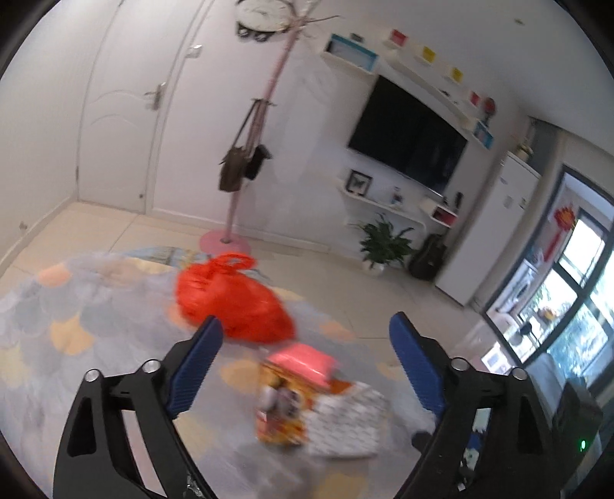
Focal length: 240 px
Where in the image do you see a pink pack, and how far from the camera (in cm)?
Answer:
(303,362), 20.8 cm
For the log: distance between point (387,379) and the yellow snack wrapper at (280,407)? Use a full sentence.
Answer:
The straight-line distance between point (387,379) and the yellow snack wrapper at (280,407) is 15.6 cm.
Estimate depth: the white patterned pack. Use a full sentence.
Answer:
In this image, the depth of the white patterned pack is roughly 18.0 cm.
What's the distance between point (128,192) and point (139,231)? Use a full sentence.
Answer:
The direct distance between point (128,192) and point (139,231) works out to 39.0 cm.
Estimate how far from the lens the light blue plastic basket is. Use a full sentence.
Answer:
No light blue plastic basket in view, so I can't say.
